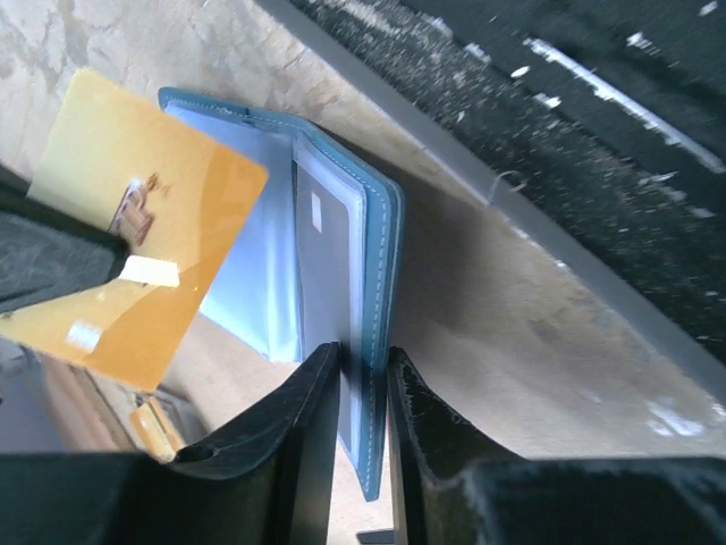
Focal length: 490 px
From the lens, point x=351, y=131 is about 6 inches away.
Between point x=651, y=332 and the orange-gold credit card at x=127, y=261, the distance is 6 inches.
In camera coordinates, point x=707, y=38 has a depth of 3 inches.
